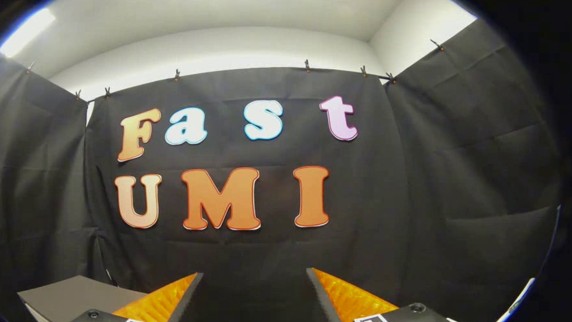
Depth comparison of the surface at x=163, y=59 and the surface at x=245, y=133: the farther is the surface at x=163, y=59.
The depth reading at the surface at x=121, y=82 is 1.434 meters.
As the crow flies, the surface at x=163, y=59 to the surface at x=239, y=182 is 1.698 meters.
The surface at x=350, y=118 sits 1.181 meters from the camera.
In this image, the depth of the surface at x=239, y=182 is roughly 0.980 meters.
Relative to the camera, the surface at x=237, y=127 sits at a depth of 1.095 meters.
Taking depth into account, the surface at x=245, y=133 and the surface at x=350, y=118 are 0.611 meters apart.
